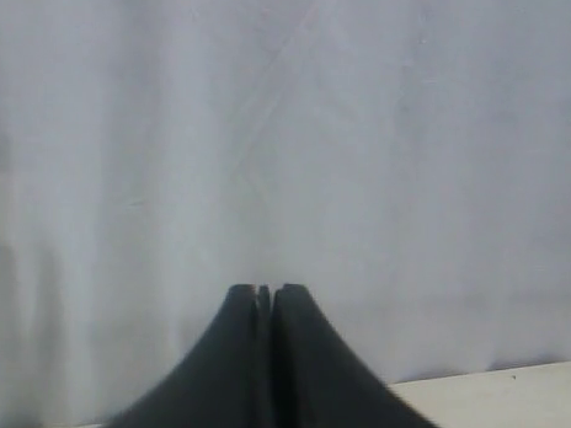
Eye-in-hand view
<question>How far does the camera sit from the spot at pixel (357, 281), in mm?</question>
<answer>The depth is 750mm.</answer>
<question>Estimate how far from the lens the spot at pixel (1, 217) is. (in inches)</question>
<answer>Looks like 22.4in.</answer>
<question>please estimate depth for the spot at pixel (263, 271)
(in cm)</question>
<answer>70.1cm from the camera.</answer>
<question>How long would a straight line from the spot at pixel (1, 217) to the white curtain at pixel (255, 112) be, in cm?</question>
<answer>26.6cm or so.</answer>
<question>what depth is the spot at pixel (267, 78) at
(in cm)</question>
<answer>It's roughly 62.4cm from the lens.</answer>
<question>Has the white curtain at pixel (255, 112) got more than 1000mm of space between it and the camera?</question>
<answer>nope</answer>
